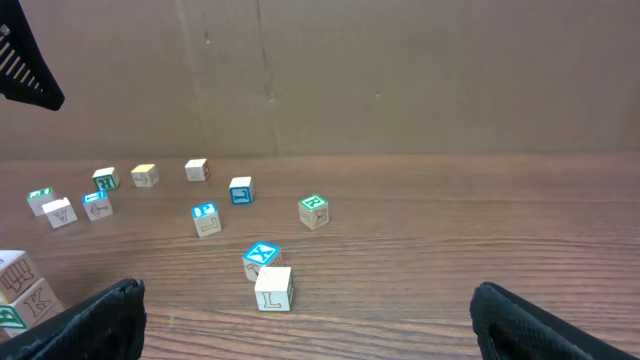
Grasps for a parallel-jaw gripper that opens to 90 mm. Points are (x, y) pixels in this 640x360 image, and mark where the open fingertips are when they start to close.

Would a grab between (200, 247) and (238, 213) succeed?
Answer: No

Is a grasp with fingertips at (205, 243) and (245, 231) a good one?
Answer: No

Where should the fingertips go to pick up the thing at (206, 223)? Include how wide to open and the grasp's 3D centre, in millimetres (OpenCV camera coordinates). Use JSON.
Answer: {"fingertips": [[188, 230], [227, 219]], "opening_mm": 51, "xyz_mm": [-145, 62, 430]}

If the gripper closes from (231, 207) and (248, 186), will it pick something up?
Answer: Yes

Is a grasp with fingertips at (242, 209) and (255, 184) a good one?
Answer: Yes

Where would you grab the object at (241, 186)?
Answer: [[227, 196], [260, 195]]

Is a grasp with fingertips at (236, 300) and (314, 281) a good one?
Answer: Yes

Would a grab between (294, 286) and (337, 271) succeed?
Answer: No

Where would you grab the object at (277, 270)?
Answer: [[245, 289], [295, 273]]

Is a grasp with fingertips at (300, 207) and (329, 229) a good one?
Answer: Yes

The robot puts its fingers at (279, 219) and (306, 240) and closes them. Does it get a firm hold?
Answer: No

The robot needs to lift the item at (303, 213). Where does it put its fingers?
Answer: [[292, 219], [335, 215]]

